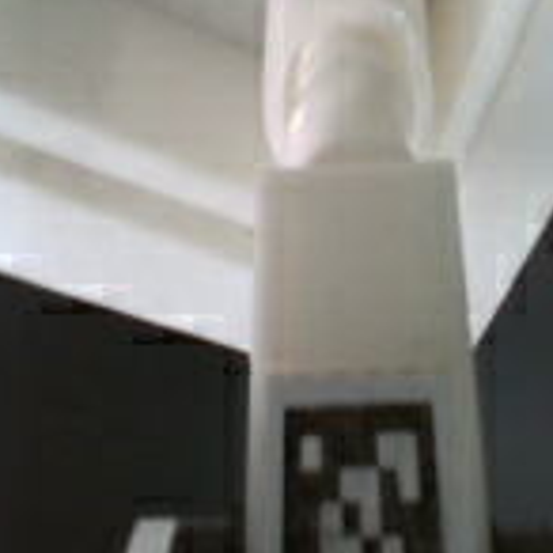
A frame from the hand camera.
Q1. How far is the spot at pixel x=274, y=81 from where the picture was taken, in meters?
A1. 0.097 m

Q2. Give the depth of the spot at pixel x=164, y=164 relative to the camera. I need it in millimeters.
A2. 129 mm

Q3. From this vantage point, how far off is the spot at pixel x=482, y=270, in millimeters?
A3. 139 mm

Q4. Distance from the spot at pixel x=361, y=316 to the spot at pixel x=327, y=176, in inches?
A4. 0.5 in

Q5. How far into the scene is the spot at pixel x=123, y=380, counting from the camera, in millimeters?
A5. 221 mm

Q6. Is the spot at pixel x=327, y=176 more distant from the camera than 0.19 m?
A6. no

